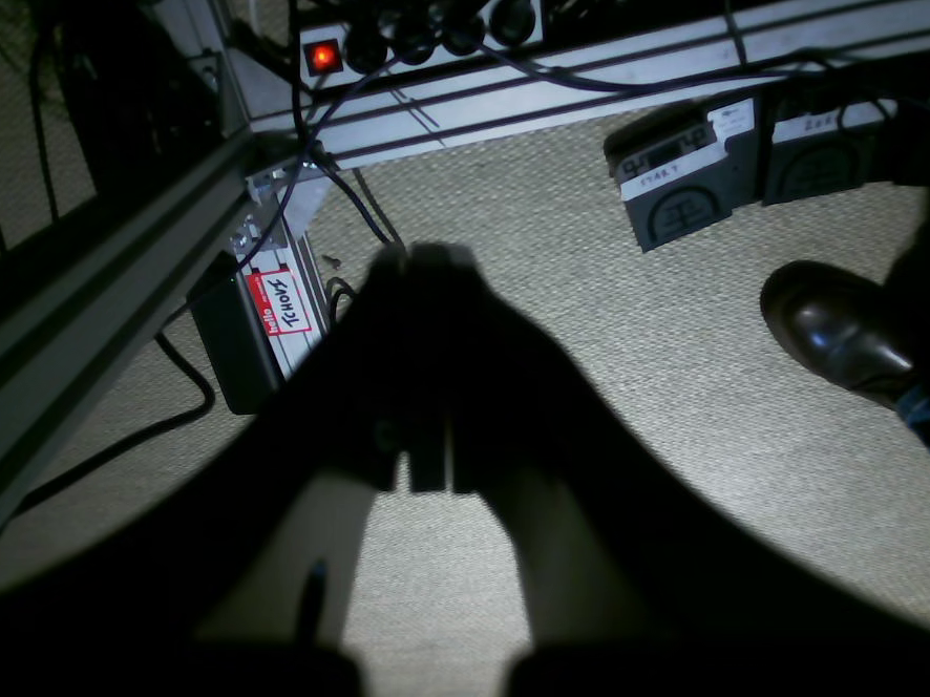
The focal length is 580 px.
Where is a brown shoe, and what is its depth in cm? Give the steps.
Location: (837, 331)
Opposite edges: (819, 374), (866, 281)
Size in the image = sqrt((866 - 819)^2 + (374 - 281)^2) = 104 px
Actual size ≈ 10.8 cm
Depth = focal length * actual size / size in the image = 580 * 10.8 / 104 = 60.2 cm
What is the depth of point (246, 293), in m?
0.590
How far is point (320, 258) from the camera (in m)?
0.631
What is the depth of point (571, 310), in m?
0.655
